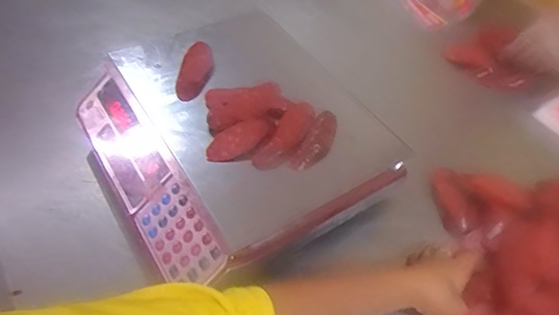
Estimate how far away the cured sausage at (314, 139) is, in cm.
52.4
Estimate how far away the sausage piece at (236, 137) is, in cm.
51.2
